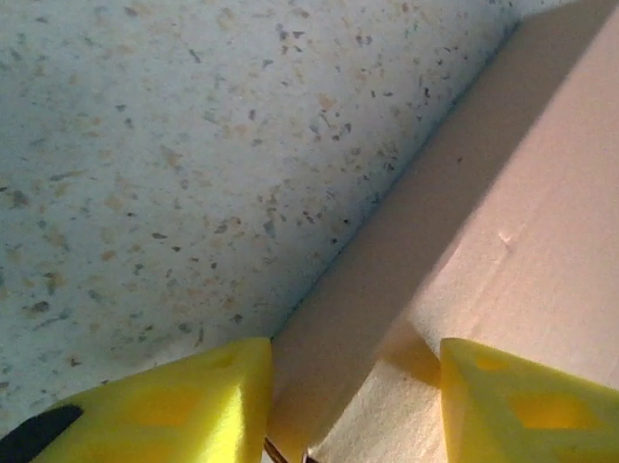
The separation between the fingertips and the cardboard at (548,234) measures 0.059 metres.
